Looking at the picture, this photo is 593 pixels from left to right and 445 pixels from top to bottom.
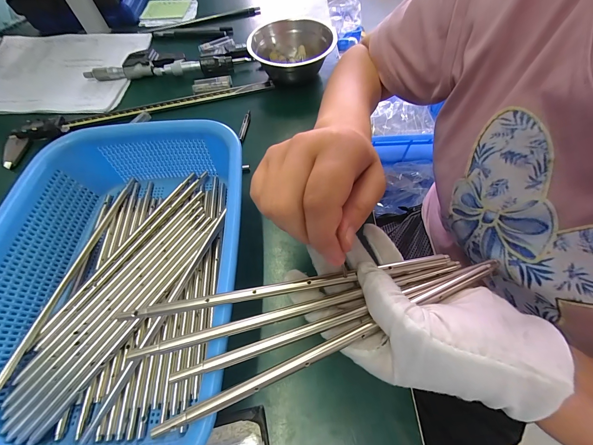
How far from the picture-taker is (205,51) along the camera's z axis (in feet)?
1.425

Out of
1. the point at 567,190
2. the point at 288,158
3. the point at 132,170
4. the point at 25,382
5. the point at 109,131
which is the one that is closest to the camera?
the point at 288,158

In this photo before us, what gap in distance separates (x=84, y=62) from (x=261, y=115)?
347mm

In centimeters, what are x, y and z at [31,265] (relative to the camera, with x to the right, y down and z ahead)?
(-24.2, 3.9, 23.9)

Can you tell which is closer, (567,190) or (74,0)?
(567,190)

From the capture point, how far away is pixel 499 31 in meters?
0.179

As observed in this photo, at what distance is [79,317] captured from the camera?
231mm

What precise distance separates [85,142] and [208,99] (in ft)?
0.591

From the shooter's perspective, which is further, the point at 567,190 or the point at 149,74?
the point at 149,74

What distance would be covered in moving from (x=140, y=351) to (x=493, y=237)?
0.262m

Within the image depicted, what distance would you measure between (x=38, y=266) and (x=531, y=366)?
0.370 metres

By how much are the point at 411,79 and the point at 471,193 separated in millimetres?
131

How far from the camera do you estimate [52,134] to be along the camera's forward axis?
0.367 m

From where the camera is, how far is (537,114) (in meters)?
0.175

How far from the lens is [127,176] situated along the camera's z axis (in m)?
0.312

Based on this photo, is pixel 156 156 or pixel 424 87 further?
pixel 156 156

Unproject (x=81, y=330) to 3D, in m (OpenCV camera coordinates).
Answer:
(-0.187, 0.094, 0.227)

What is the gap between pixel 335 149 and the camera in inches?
5.44

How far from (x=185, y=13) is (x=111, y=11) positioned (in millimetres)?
128

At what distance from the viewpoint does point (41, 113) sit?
15.54 inches

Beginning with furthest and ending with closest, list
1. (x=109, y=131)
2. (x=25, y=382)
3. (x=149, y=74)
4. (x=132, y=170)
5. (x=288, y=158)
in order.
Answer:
(x=149, y=74), (x=132, y=170), (x=109, y=131), (x=25, y=382), (x=288, y=158)

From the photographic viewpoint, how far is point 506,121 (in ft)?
0.607

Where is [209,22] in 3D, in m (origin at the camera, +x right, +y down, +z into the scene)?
(-0.165, -0.376, 0.493)
